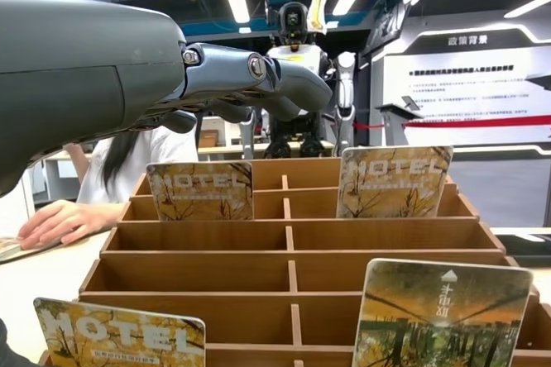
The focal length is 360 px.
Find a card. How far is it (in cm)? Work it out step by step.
Pixel: (442, 309)
Endpoints: (357, 326), (517, 337)
Span in the image = sqrt((517 - 357)^2 + (337 - 326)^2) = 160 px
Physical span: about 5.2 cm
Depth = focal length * physical span / span in the image = 360 * 5.2 / 160 = 11.7 cm
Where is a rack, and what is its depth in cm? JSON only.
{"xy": [264, 274], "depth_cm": 16.9}
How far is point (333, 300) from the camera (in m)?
0.145
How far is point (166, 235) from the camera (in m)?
0.194
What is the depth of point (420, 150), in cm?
16.9
